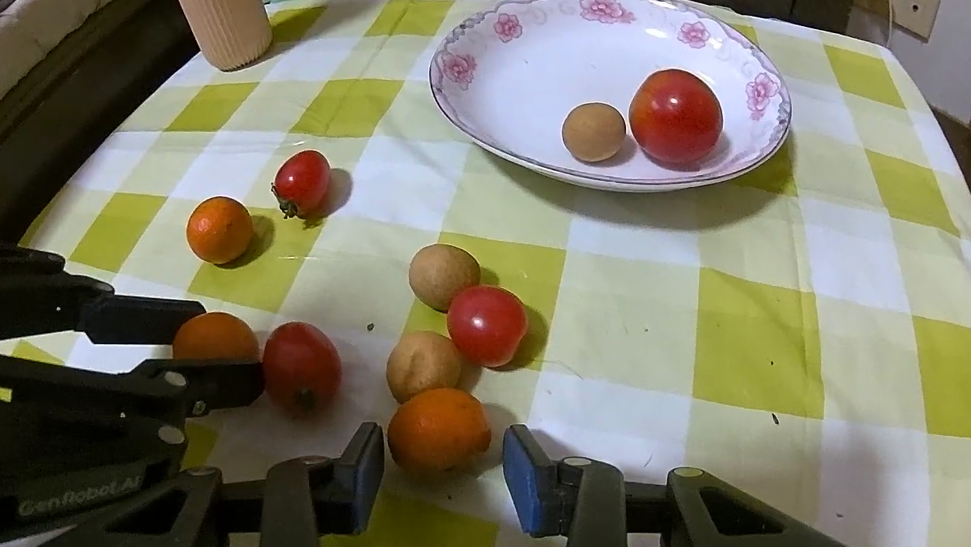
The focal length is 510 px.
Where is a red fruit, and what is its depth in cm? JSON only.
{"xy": [300, 360], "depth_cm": 17.3}
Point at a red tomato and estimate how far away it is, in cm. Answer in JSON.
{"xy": [675, 117], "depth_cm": 18.8}
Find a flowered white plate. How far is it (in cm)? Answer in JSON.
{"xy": [514, 67], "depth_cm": 26.6}
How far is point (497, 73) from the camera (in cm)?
26.3
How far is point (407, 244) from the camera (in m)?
0.224
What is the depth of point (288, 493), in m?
0.083
